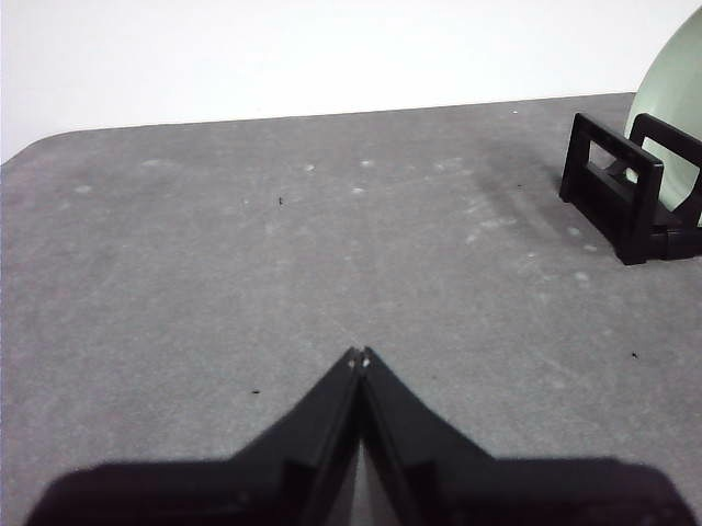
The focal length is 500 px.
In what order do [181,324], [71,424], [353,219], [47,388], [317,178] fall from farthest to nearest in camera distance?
1. [317,178]
2. [353,219]
3. [181,324]
4. [47,388]
5. [71,424]

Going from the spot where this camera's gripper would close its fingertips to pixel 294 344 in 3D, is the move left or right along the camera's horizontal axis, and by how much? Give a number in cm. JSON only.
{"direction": "left", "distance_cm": 4.0}

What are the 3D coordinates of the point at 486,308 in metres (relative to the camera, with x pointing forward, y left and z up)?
(0.329, -0.084, -0.030)

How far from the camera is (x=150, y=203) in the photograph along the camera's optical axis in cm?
48.5

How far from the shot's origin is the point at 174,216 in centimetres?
46.0

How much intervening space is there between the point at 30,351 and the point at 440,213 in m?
0.324

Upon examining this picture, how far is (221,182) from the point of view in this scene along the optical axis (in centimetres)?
52.0

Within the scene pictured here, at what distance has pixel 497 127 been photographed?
63.0 centimetres

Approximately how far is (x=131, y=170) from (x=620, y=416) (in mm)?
524

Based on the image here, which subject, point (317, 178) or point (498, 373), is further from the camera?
point (317, 178)

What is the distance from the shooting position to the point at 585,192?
1.417 ft

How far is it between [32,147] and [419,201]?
512 millimetres

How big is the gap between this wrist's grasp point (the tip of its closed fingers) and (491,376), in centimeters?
16.8

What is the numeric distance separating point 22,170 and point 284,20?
1.190 ft

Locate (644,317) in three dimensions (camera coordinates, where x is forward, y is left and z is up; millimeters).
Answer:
(315, -179, -34)

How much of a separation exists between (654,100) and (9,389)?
1.769 feet

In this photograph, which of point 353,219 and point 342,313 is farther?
point 353,219

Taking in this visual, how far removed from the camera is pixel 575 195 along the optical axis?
1.464 feet

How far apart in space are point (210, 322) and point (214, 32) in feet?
1.545

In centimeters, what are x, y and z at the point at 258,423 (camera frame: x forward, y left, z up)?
(25.8, 5.2, -8.3)

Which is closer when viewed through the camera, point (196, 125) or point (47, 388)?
point (47, 388)

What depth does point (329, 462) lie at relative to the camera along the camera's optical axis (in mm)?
83

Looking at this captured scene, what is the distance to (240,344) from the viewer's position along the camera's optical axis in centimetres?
30.9

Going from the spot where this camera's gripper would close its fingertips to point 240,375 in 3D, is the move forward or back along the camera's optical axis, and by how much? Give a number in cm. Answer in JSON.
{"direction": "forward", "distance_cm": 15.5}

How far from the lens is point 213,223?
1.459ft

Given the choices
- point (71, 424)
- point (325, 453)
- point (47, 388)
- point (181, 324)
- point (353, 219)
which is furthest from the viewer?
point (353, 219)

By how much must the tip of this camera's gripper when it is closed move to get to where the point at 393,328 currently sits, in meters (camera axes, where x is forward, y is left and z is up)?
(0.184, -0.022, -0.014)
